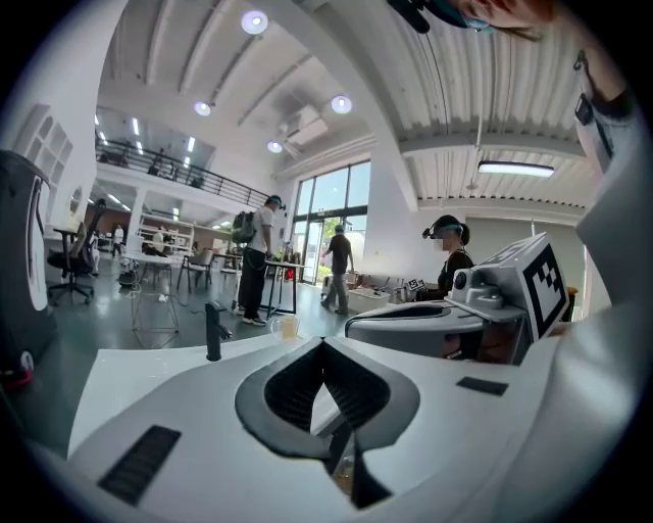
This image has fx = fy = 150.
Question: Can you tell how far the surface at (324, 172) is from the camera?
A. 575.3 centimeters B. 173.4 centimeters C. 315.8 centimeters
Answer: A

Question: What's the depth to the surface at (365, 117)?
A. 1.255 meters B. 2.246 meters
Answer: A

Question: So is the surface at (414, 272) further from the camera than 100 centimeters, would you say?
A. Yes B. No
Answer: A

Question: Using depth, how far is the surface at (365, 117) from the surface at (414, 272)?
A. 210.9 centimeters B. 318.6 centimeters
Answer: B

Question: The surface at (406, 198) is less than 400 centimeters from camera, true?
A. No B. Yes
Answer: B

